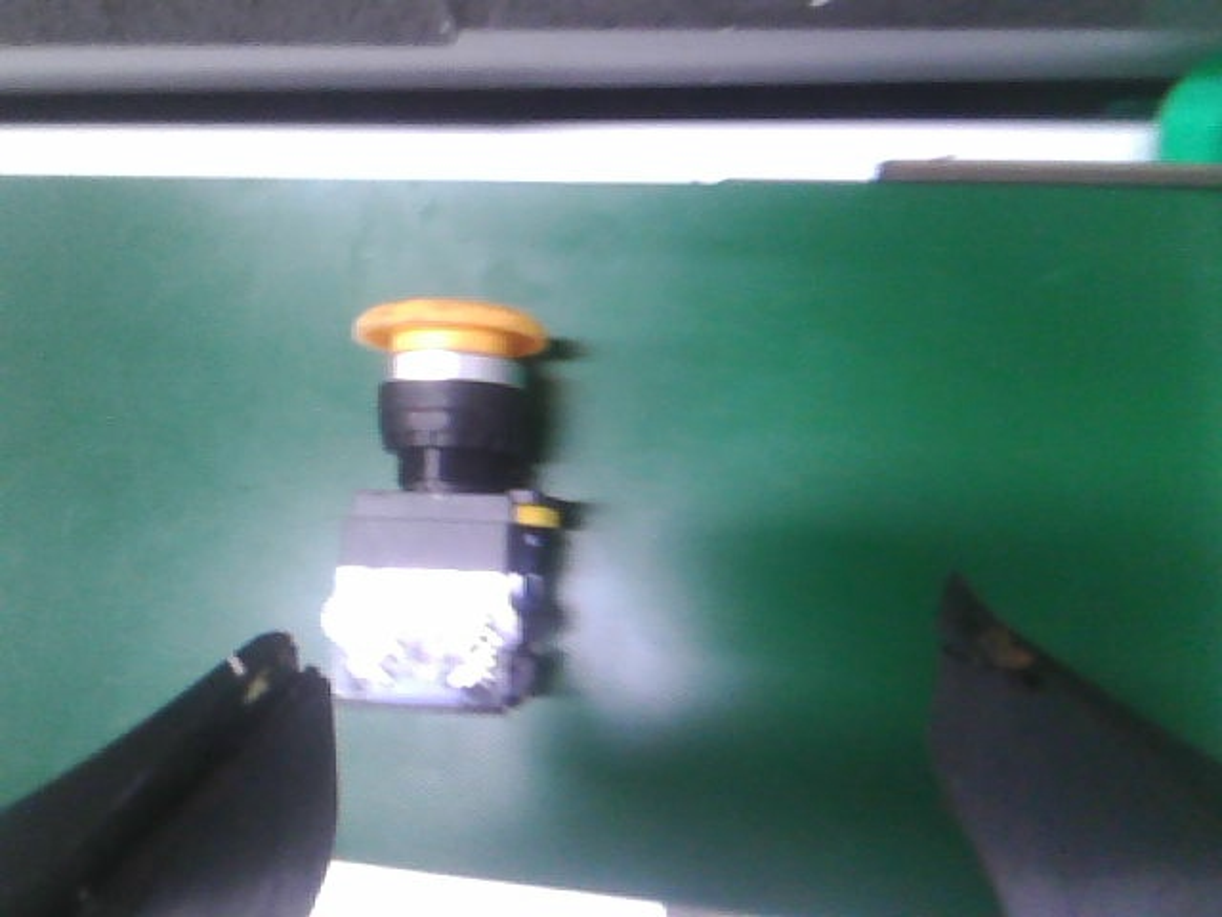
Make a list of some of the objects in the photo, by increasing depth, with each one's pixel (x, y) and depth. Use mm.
green plastic object: [783, 415]; 205 mm
green plastic object: [1190, 117]; 233 mm

